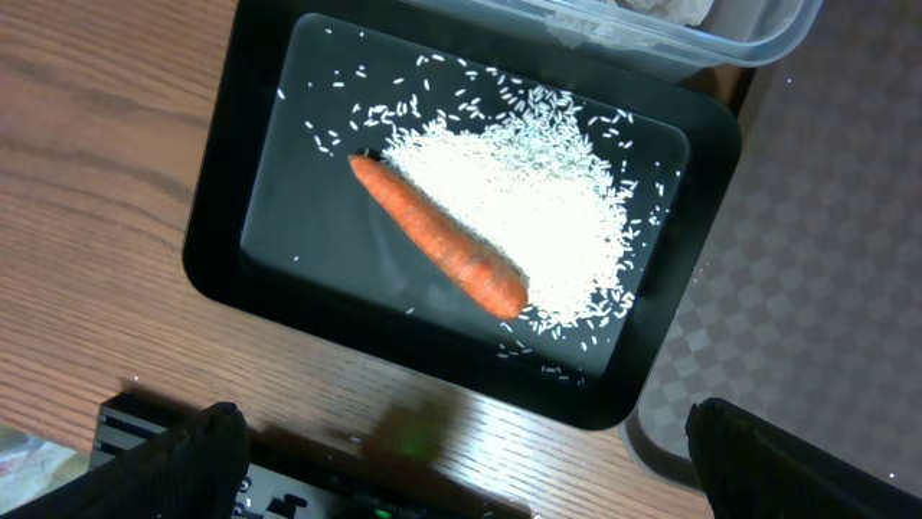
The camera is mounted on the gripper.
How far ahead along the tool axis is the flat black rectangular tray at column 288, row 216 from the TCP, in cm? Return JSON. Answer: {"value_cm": 20.9}
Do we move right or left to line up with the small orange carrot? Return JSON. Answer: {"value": "left"}
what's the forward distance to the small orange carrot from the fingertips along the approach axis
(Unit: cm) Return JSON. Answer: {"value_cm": 17.5}
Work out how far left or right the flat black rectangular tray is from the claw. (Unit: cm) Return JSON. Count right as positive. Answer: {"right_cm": -11.2}
